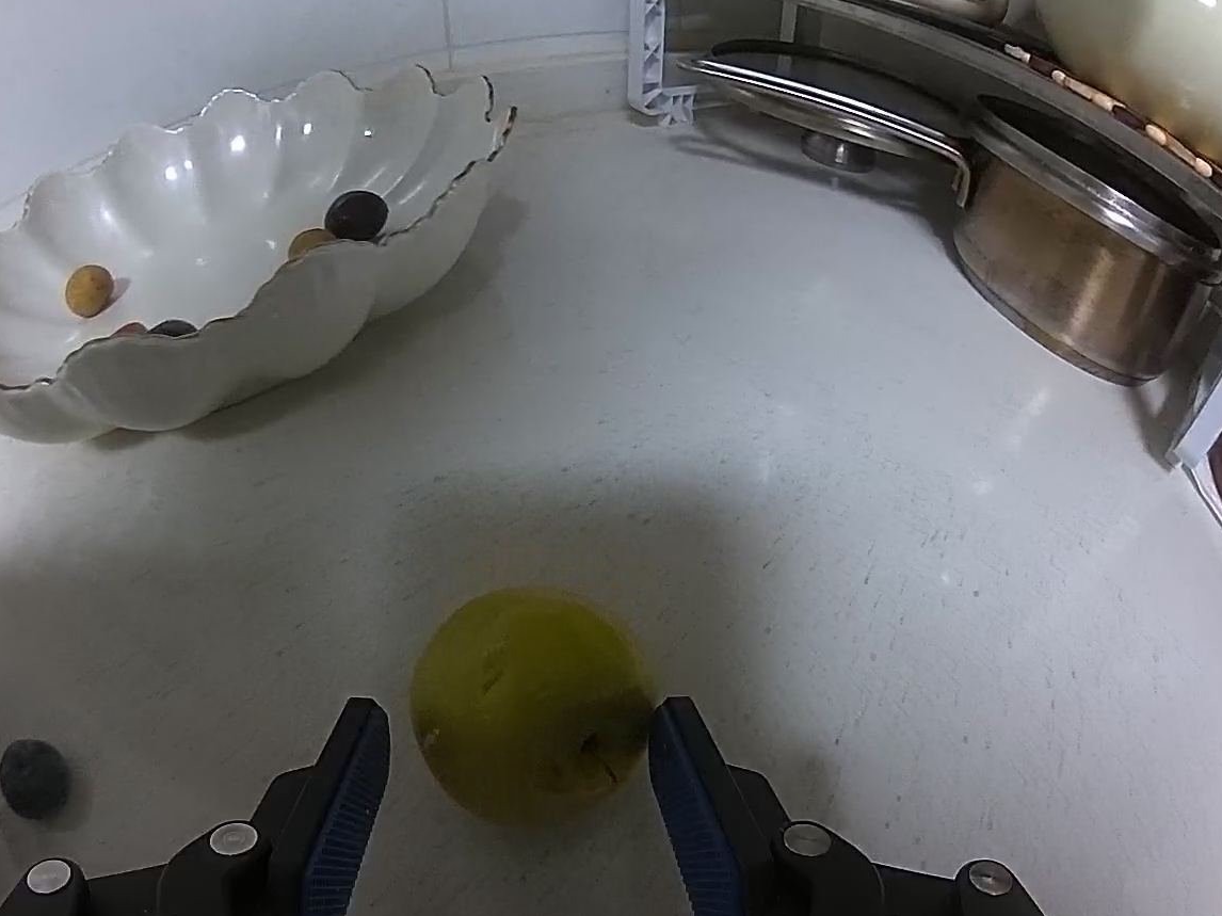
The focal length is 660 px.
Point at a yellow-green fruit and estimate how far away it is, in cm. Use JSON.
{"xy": [530, 691], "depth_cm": 11.2}
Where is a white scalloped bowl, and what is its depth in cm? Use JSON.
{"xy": [192, 214], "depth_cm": 30.9}
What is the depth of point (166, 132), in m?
0.293
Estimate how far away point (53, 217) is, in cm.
26.5
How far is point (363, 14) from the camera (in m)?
0.306
